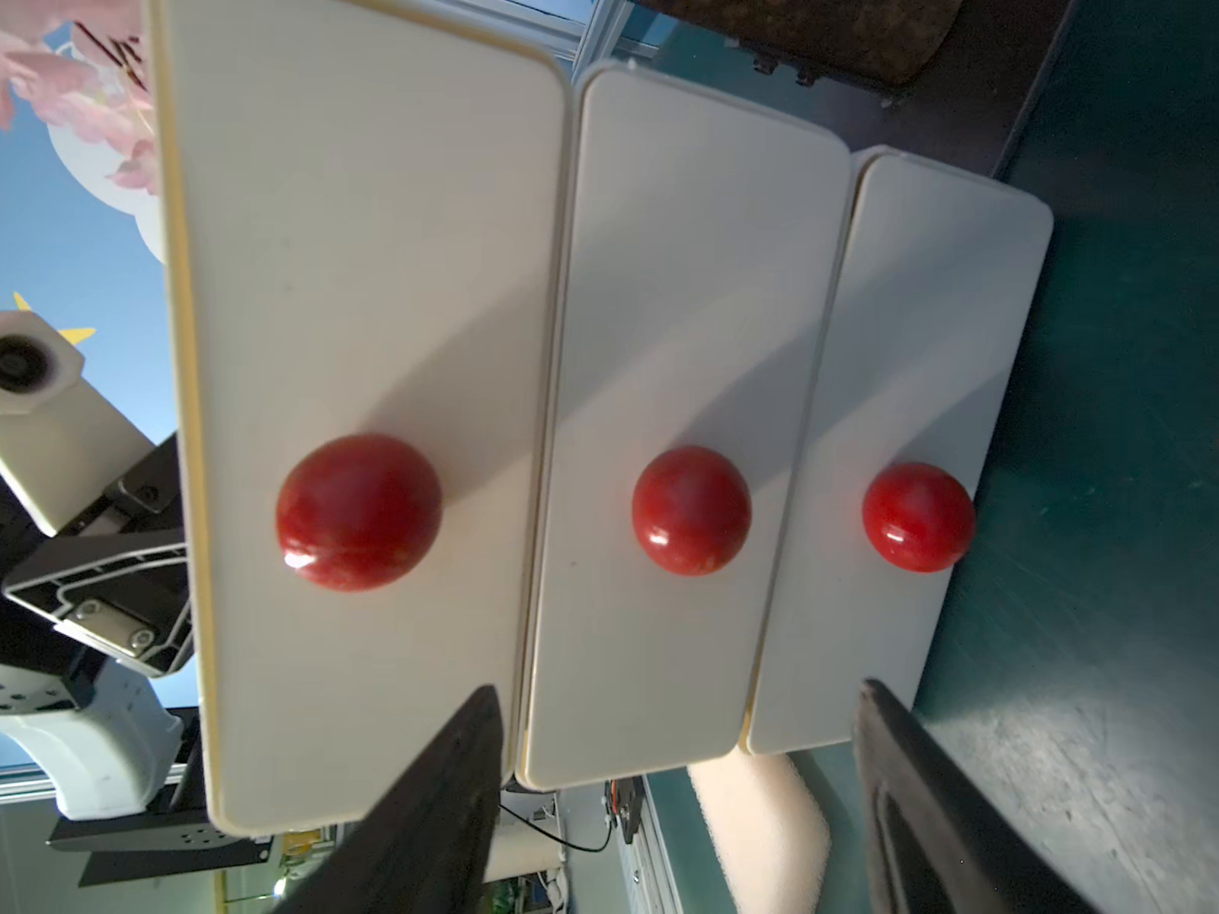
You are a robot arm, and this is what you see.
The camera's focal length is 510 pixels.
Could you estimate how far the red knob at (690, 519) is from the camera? 12.5 cm.
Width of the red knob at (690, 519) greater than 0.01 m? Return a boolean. True
